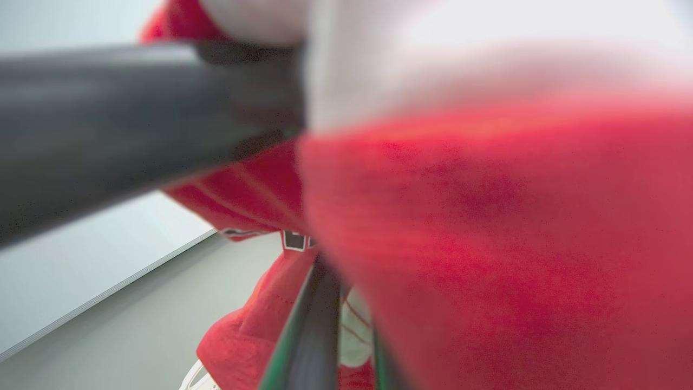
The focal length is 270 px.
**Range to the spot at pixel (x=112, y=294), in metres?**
0.616 m

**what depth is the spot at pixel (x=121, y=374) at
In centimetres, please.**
48.0 cm

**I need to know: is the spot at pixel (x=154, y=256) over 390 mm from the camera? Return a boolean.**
true

